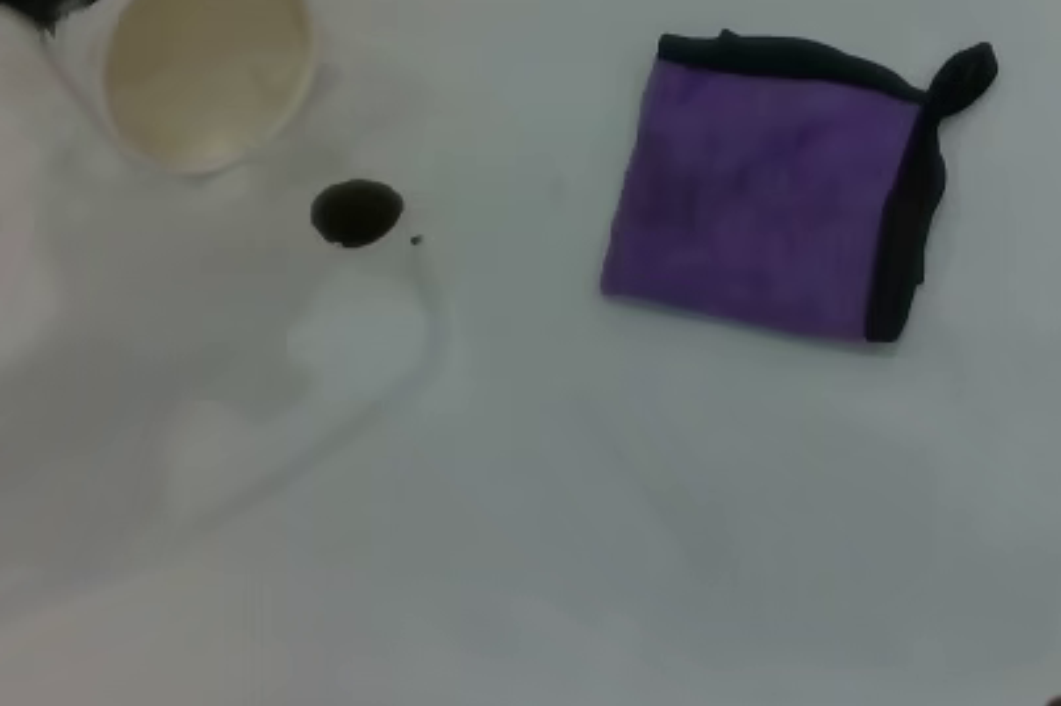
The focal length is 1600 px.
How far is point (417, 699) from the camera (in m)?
0.496
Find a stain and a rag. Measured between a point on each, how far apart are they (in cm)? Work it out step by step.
Stain: pixel (354, 214), depth ≈ 59.8 cm
Rag: pixel (775, 204), depth ≈ 58.0 cm
Offset across the image ≈ 15.6 cm
Depth offset = 59.8 - 58.0 = 1.8 cm
Straight-line distance = √(offset across the image² + depth offset²) = √(15.6² + 1.8²) = 15.7 cm
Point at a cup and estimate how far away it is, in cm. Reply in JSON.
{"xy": [193, 54], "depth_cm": 61.2}
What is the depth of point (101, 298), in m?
0.583
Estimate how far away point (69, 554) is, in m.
0.529
